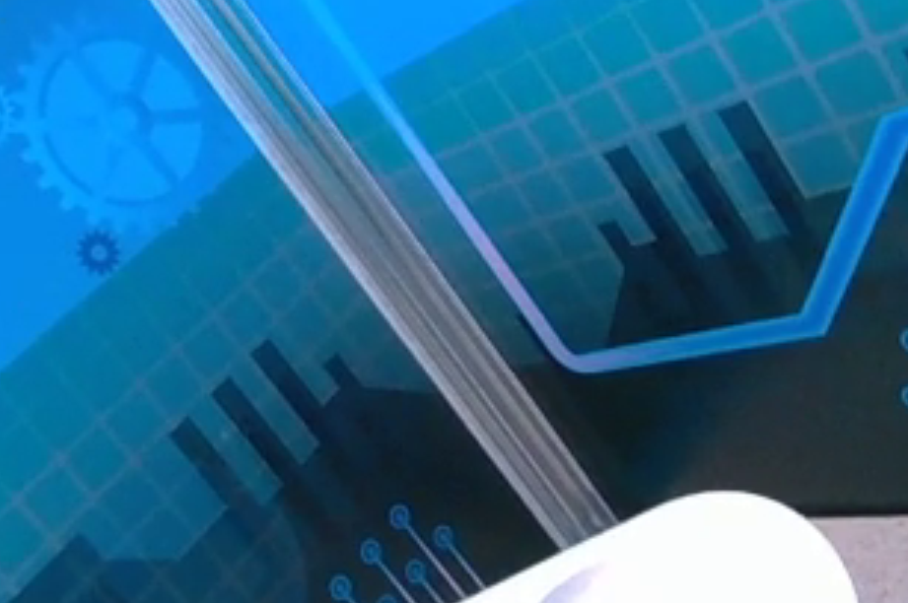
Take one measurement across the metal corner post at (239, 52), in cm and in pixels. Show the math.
Physical size: about 5.1 cm
Endpoints: (208, 75), (265, 33)
Apparent size = sqrt((265 - 208)^2 + (75 - 33)^2) = 71 px
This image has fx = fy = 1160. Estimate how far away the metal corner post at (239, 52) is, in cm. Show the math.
Distance from the camera = focal length * physical size / apparent size = 1160 * 5.1 / 71 = 83.3 cm
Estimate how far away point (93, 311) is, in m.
0.77
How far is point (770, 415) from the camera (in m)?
0.76
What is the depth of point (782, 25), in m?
0.59
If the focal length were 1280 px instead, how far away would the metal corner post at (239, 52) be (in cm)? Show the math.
Distance from the camera = focal length * physical size / apparent size = 1280 * 5.1 / 71 = 91.9 cm
